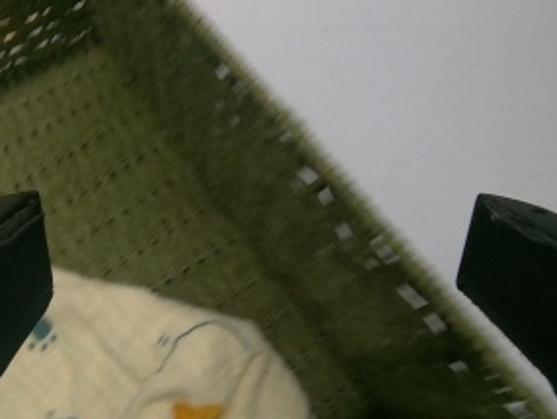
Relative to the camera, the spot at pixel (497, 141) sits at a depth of 30.2 centimetres.
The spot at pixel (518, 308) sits 8.3 centimetres from the camera.
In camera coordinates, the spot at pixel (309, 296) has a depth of 21.1 centimetres.
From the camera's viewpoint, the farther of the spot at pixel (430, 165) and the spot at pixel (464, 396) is the spot at pixel (430, 165).
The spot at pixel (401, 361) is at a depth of 16.7 centimetres.
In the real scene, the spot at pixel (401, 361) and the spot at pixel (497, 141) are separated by 19.6 centimetres, point to point.
